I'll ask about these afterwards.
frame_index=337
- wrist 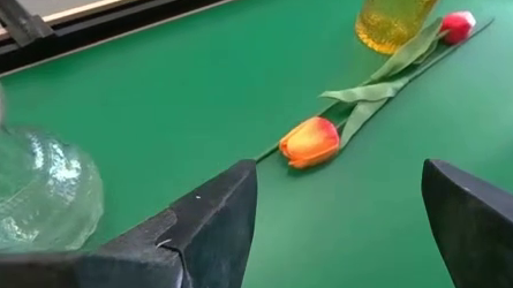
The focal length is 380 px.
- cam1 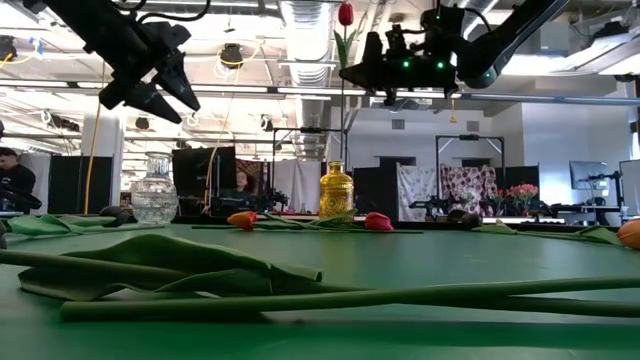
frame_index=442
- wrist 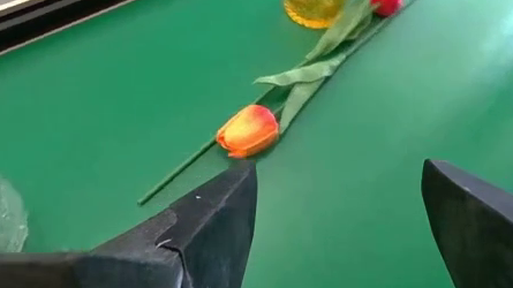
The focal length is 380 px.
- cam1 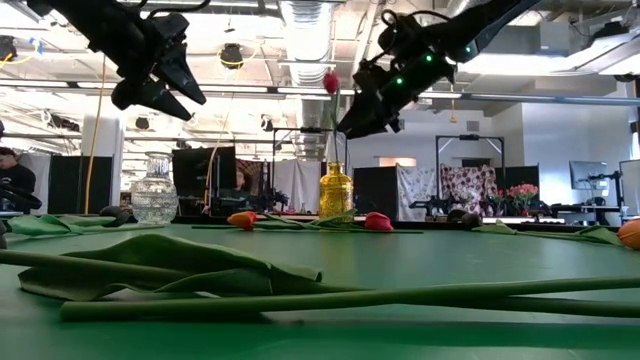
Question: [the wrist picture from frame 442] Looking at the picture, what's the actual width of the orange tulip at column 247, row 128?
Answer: I'd say 44 mm.

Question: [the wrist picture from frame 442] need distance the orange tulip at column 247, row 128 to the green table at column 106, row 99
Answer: I'd say 116 mm.

